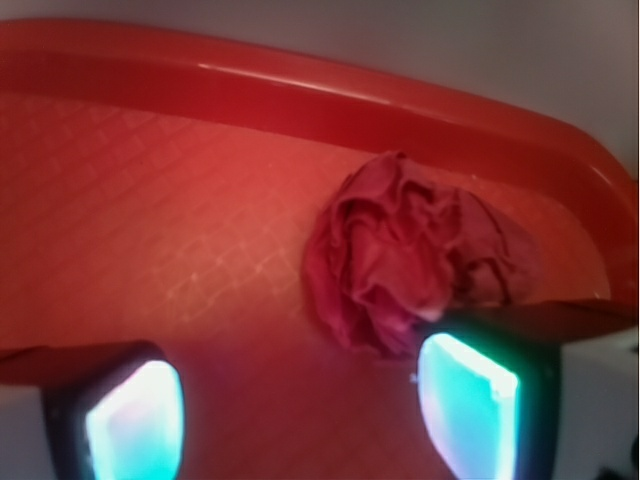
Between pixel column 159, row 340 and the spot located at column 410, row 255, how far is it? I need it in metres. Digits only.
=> 0.070
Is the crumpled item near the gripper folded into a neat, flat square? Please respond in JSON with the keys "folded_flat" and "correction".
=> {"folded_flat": false, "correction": "The item is not folded into a neat, flat square; it is bunched up into a loose, wrinkled ball."}
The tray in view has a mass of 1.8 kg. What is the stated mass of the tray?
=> 1.8 kg
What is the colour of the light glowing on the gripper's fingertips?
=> Bluish-green, nearly white in places
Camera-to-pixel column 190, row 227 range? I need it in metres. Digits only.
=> 0.095
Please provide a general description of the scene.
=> A crumpled red item, resembling cloth or a napkin, rests on a red tray with a textured surface and a raised rim. Two gripper fingers with brightly glowing tips extend into the view from the lower left and lower right. A plain greyish surface is visible beyond the rim of the tray.
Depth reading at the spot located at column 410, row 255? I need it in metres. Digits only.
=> 0.062
